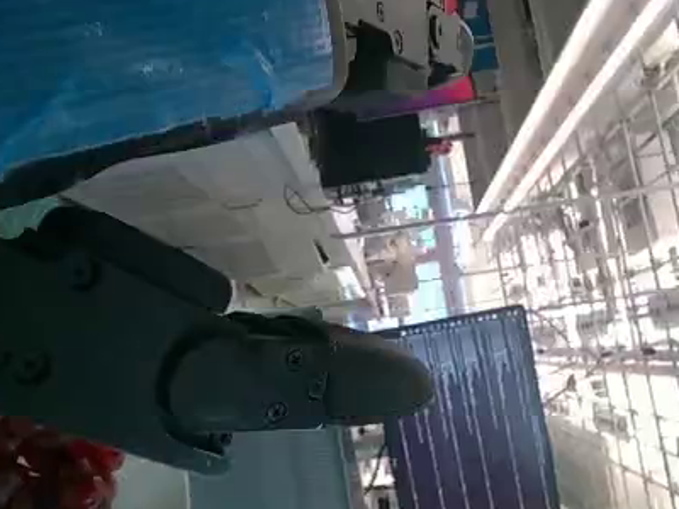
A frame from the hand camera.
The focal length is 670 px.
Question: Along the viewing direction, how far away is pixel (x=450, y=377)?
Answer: 1.37 metres from the camera.

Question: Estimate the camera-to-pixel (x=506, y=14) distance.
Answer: The depth is 5.05 metres.

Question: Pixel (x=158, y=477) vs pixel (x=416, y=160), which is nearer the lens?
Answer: Pixel (x=158, y=477) is closer.

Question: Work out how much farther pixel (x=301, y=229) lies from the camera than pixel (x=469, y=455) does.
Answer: Depth difference is 1.44 metres.

